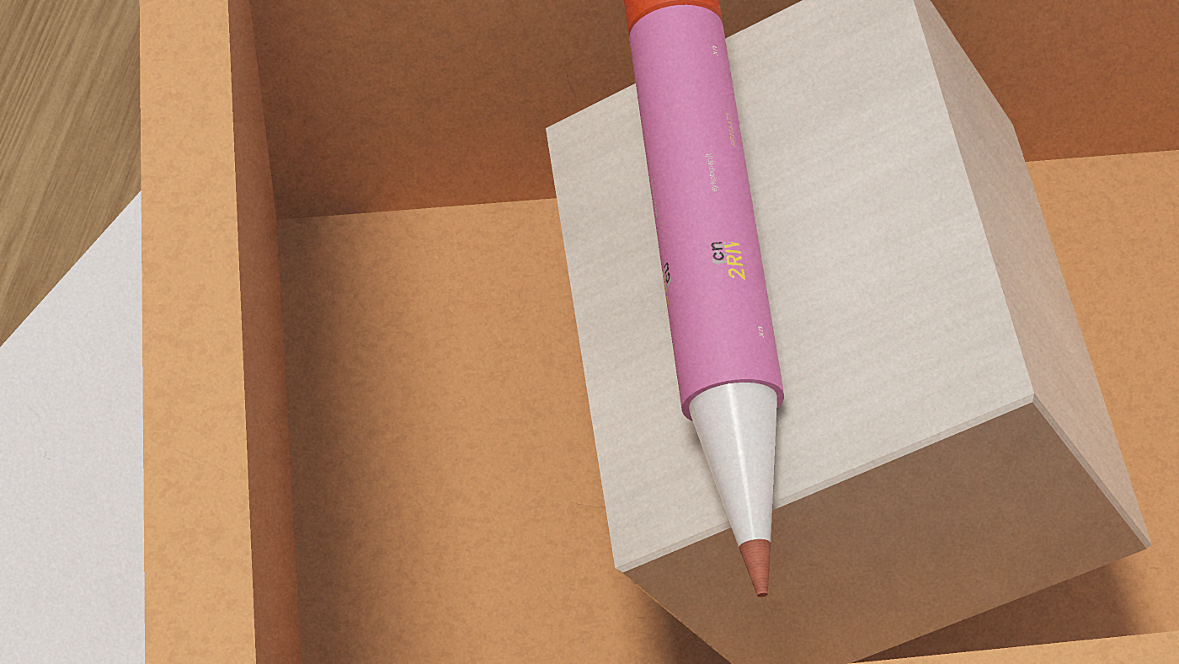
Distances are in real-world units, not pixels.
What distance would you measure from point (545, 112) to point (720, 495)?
12.3cm

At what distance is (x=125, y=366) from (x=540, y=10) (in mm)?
104

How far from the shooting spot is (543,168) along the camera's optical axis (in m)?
0.447

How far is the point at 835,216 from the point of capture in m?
0.359

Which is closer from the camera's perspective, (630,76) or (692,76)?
(692,76)

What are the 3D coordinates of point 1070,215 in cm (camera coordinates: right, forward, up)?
(9.7, 45.5, 2.4)

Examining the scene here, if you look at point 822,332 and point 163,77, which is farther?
point 822,332

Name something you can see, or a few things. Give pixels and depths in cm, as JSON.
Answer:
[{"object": "marker", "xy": [710, 258], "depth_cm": 34.4}]

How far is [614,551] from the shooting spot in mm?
349

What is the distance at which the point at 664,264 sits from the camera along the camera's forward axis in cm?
35.0

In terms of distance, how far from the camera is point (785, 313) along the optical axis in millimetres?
355

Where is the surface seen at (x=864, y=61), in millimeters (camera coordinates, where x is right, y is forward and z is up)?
(45, 373, 45)

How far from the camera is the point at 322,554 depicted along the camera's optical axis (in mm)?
401

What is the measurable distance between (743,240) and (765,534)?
0.047 metres

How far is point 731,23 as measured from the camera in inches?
16.58

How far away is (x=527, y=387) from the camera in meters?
0.425

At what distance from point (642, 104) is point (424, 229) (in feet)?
0.311

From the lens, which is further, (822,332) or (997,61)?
(997,61)
